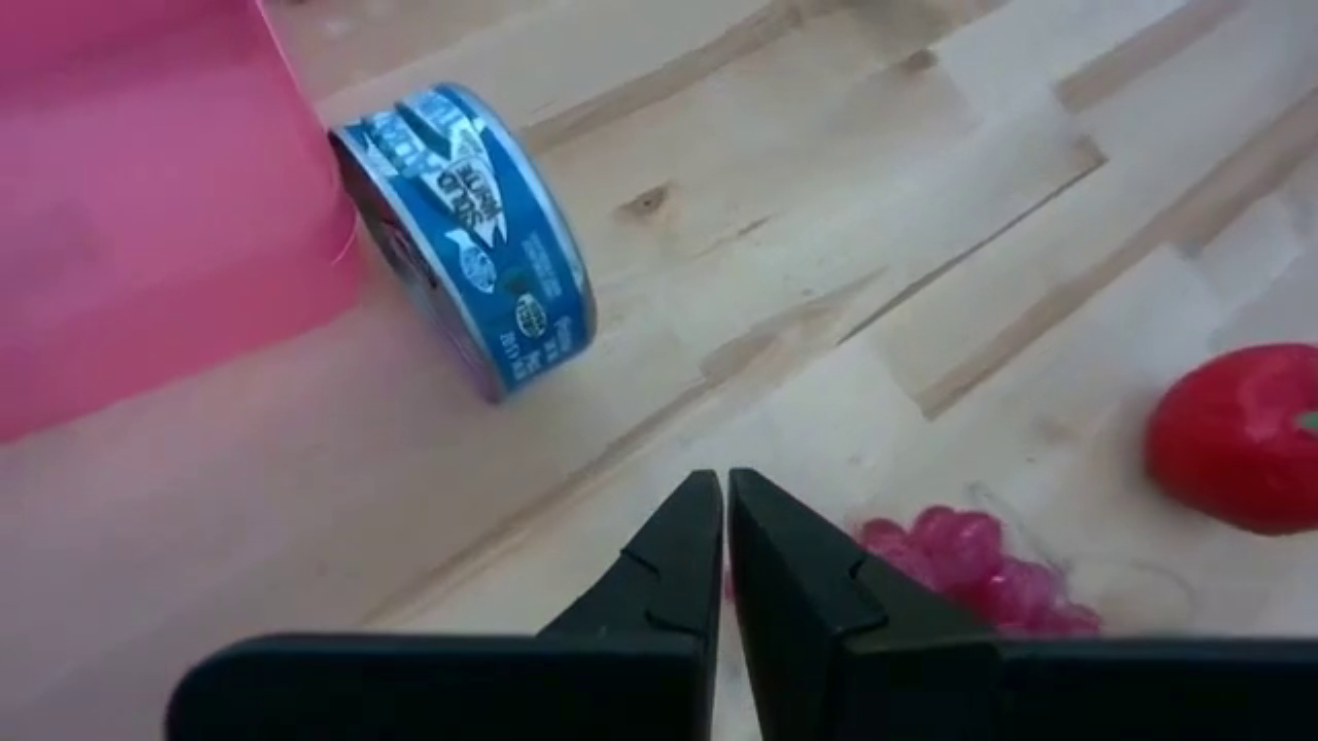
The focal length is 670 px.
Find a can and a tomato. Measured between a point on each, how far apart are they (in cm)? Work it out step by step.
Can: at (464, 219), depth ≈ 14.9 cm
Tomato: at (1232, 422), depth ≈ 22.5 cm
Offset across the image ≈ 24.4 cm
Depth offset = 22.5 - 14.9 = 7.6 cm
Straight-line distance = sqrt(offset across the image^2 + depth offset^2) = sqrt(24.4^2 + 7.6^2) = 25.6 cm
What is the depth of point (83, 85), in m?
0.221
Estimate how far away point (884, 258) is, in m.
0.265
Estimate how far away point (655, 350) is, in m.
0.238
